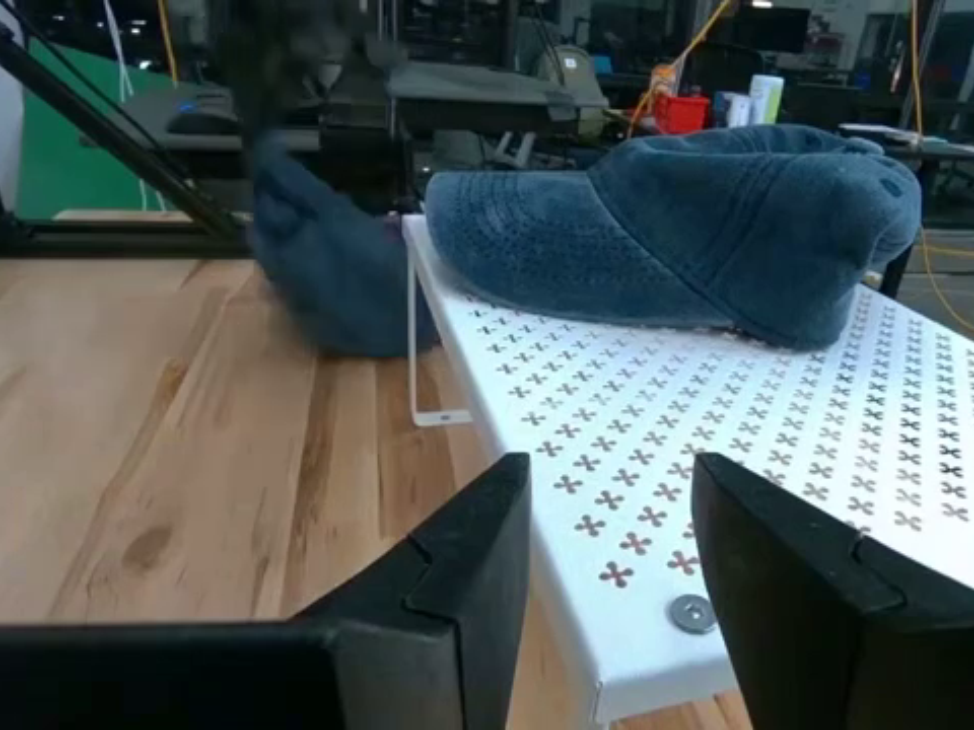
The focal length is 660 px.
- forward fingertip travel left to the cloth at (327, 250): 36.6 cm
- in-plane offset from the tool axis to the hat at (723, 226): 5.3 cm to the right; 1.8 cm up
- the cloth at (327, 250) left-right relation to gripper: left
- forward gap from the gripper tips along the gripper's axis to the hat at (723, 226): 15.9 cm
